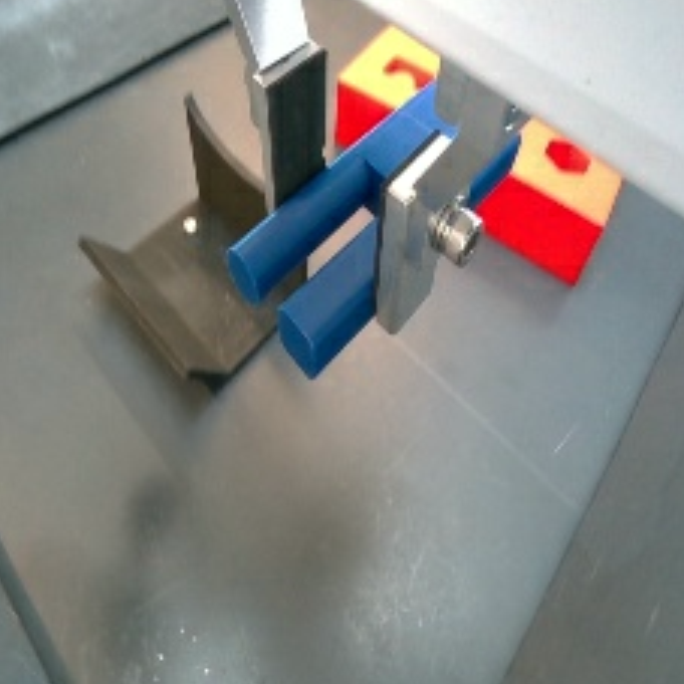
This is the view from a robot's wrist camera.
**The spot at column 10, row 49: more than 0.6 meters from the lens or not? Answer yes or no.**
no

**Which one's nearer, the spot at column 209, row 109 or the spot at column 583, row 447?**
The spot at column 583, row 447 is in front.

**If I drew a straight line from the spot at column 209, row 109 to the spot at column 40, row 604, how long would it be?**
Straight line: 0.348 meters.

